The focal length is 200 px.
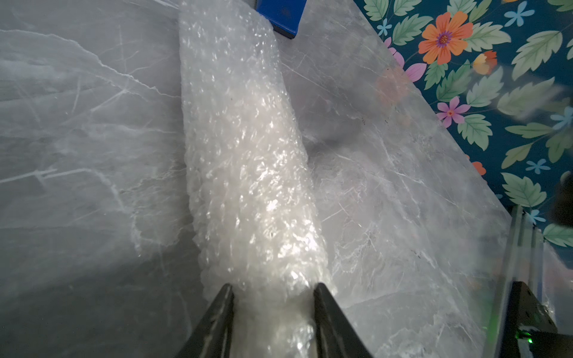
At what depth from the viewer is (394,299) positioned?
187mm

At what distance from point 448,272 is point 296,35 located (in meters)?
0.349

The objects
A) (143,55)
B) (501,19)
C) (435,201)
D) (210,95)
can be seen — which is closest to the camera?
(210,95)

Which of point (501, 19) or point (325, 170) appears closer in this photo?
point (325, 170)

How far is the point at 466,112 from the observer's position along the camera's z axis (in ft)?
1.420

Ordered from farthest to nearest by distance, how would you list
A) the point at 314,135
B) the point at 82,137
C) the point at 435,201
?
1. the point at 435,201
2. the point at 314,135
3. the point at 82,137

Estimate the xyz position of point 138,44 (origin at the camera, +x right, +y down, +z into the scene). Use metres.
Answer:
(-0.118, -0.108, 0.169)

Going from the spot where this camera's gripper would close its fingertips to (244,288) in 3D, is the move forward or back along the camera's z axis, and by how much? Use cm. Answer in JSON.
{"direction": "back", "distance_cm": 1.8}

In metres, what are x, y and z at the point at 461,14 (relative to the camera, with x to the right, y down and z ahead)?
(0.363, -0.306, 0.396)

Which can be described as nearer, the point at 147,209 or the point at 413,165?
the point at 147,209

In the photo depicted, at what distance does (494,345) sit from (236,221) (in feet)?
1.106

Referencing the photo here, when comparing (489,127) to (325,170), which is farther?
(489,127)

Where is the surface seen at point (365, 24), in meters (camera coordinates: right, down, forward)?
(0.183, -0.305, 0.418)

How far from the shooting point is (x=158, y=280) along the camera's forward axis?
4.62 inches

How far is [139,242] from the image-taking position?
0.120 metres

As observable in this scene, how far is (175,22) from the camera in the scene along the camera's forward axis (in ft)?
0.640

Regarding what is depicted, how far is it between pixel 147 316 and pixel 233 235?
0.251 feet

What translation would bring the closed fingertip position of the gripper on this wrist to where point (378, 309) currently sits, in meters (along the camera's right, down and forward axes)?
(0.088, 0.056, 0.080)

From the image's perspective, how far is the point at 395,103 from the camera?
1.145ft

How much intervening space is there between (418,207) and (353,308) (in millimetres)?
168

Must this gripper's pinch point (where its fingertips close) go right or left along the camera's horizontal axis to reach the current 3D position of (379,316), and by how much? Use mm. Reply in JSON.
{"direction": "right", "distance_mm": 88}

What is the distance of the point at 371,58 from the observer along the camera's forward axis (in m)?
0.370

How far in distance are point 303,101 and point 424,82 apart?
410 millimetres

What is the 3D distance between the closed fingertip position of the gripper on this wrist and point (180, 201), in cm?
8.8

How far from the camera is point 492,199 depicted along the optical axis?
1.235ft

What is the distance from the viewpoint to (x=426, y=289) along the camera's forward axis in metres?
0.211

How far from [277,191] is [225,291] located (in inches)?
1.80
